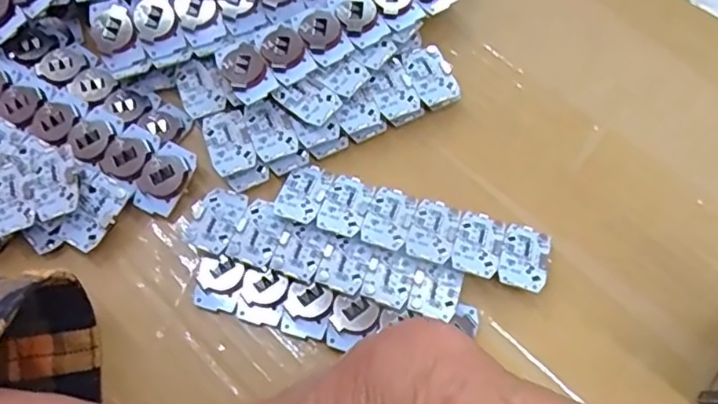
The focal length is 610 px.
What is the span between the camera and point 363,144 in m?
0.260

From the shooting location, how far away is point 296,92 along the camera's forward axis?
0.253 m

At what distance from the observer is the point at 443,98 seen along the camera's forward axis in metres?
0.259

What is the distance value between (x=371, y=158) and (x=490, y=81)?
66 mm

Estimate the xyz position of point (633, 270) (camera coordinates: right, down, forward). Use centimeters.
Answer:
(10.8, 2.7, 23.9)

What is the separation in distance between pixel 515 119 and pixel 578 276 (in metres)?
0.072

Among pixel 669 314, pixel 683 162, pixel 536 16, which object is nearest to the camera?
pixel 669 314

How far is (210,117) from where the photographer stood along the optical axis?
0.843ft

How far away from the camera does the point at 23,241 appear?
24.4 cm

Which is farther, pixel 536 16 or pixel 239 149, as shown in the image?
pixel 536 16

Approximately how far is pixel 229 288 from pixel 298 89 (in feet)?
0.282

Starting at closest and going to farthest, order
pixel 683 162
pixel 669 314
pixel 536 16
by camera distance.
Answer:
pixel 669 314 < pixel 683 162 < pixel 536 16

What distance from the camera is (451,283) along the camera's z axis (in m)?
0.232

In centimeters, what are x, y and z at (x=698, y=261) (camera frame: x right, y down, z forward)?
(13.4, 2.3, 23.9)

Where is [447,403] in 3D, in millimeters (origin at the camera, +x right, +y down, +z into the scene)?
(18, 40, 121)

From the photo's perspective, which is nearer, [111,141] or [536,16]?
[111,141]

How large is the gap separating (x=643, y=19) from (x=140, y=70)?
0.234 m

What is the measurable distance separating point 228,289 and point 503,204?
0.116 m

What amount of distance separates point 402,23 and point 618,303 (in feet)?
0.474

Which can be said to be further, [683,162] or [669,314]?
[683,162]

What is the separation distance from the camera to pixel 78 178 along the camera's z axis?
0.240 metres

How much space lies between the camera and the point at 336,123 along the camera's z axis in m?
0.253

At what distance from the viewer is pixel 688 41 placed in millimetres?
282
